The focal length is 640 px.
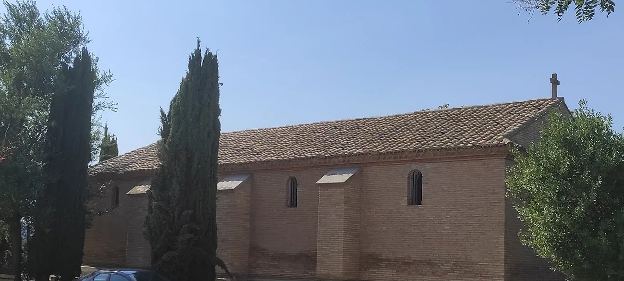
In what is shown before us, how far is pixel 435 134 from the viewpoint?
64.7 feet

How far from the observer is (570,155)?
13207 millimetres

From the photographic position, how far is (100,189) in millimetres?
26541

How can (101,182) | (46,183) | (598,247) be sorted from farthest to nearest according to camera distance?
(101,182), (46,183), (598,247)

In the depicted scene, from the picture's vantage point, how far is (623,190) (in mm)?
13045

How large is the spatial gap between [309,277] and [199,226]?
421 centimetres

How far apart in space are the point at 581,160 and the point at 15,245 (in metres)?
19.3

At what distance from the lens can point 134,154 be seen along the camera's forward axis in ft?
98.1

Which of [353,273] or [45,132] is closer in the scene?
[353,273]

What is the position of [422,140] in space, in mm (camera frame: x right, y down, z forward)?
(3309, 20, 19372)

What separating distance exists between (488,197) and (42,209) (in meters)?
14.8

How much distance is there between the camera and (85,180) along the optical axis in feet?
76.7

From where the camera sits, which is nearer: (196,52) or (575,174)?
(575,174)

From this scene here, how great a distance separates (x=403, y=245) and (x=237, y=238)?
6229 mm

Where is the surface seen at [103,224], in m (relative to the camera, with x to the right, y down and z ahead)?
(-8.93, 3.60, 27.47)

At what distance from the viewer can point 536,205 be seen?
1343 centimetres

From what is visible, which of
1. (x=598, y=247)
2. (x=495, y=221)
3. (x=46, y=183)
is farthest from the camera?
(x=46, y=183)

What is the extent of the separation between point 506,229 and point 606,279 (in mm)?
4129

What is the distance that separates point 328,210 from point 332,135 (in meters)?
4.30

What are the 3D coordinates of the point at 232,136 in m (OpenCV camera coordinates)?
(-3.43, -0.18, 27.92)

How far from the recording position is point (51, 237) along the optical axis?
22.4m

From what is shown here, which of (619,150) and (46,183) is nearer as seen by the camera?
(619,150)

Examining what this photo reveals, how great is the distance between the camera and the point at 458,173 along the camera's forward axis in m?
17.9
